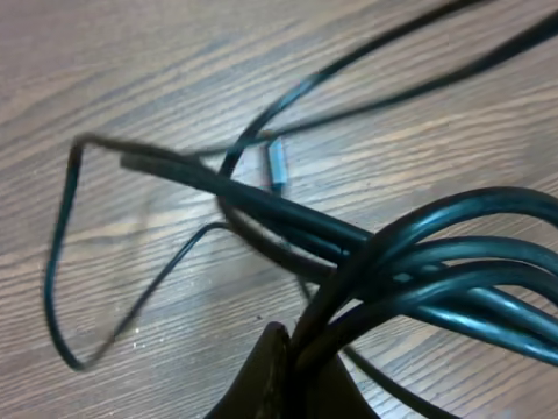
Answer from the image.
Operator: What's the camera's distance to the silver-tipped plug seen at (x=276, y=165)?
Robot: 0.310 meters
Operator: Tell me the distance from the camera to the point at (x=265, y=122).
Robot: 0.313 meters
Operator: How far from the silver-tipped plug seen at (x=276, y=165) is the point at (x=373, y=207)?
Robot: 0.088 meters
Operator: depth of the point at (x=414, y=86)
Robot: 0.324 meters
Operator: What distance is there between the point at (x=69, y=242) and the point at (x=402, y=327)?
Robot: 0.271 meters
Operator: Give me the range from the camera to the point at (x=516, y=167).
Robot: 0.324 meters
